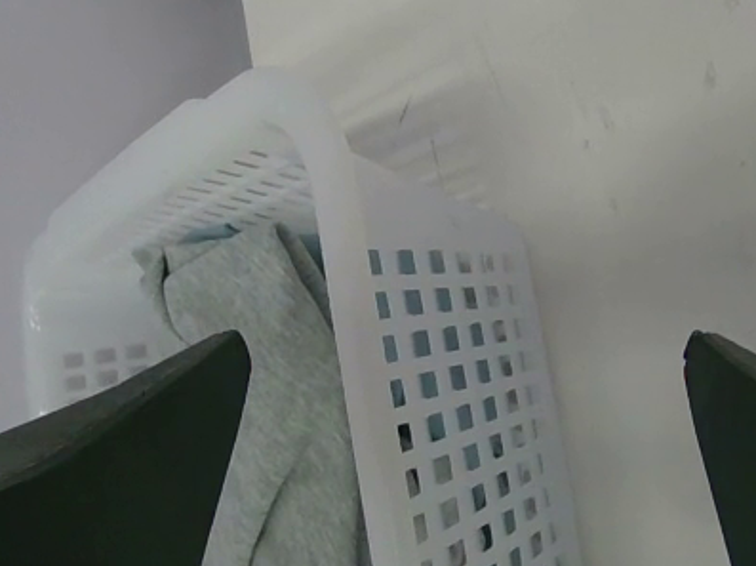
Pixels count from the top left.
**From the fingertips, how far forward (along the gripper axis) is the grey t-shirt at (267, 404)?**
3.3 cm in the pointing direction.

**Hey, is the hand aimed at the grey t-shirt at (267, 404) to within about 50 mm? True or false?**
false

